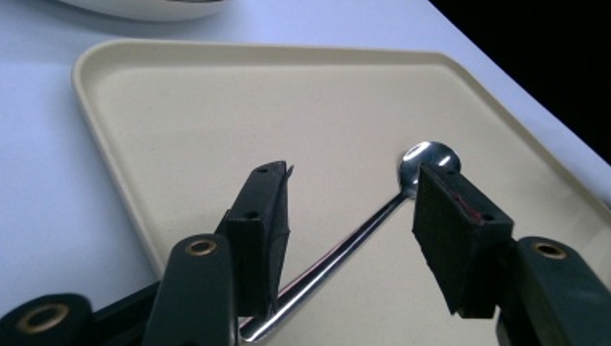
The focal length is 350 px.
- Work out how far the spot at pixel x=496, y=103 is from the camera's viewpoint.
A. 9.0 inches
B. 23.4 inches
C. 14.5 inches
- C
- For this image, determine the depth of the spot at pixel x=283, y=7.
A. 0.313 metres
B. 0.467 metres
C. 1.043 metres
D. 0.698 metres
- A
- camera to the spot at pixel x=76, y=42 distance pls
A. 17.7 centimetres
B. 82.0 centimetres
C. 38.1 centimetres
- A
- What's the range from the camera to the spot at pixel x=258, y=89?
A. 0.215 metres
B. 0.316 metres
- A
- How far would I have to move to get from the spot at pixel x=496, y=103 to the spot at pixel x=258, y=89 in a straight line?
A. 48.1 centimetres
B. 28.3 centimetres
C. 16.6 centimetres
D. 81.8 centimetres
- B
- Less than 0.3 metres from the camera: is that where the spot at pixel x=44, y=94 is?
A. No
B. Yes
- B
